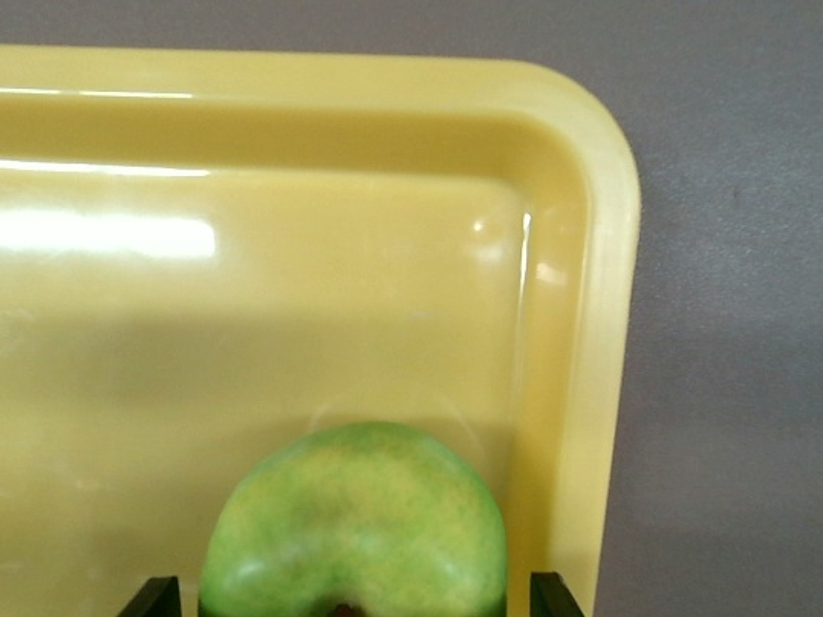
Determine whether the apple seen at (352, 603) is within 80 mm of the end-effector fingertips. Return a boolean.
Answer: True
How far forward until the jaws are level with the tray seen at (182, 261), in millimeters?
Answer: 33 mm
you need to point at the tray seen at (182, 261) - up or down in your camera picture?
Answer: Up
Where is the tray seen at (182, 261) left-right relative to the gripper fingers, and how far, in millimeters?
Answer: Left: 56 mm
